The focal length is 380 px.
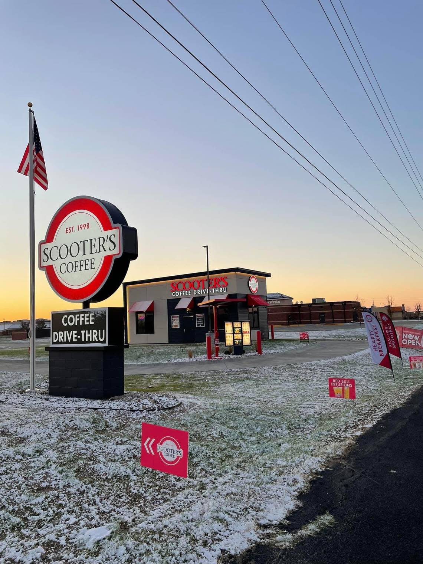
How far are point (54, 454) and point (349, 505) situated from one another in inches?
168

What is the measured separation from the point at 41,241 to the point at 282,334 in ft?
133

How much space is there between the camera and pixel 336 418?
27.8 feet

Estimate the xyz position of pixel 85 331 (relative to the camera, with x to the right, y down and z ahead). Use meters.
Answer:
(-3.41, 1.33, 10.22)

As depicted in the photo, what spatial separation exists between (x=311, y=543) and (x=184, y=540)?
124 cm

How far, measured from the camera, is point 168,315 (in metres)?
37.9

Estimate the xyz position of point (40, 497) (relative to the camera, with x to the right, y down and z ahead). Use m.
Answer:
(-2.11, 2.65, 4.67)

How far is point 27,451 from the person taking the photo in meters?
5.82

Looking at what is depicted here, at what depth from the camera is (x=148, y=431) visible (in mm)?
5051

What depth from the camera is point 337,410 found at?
9227 mm

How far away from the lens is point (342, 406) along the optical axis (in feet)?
31.7

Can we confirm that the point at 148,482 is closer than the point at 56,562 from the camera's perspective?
No

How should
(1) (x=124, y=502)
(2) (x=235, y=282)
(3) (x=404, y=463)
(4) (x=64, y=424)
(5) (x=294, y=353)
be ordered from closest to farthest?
(1) (x=124, y=502), (3) (x=404, y=463), (4) (x=64, y=424), (5) (x=294, y=353), (2) (x=235, y=282)

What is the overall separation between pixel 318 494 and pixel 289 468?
0.90 metres

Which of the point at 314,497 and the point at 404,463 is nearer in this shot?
the point at 314,497

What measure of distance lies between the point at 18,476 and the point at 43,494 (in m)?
0.63

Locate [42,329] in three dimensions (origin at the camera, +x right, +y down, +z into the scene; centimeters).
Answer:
(-3458, 975, 7756)

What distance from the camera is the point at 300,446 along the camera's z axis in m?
6.62

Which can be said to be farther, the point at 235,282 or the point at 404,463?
the point at 235,282

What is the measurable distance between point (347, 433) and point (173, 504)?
4141 mm

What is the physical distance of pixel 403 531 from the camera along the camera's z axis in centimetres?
385

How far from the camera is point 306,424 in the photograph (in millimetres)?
8086

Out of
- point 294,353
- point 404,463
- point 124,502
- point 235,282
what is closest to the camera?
point 124,502
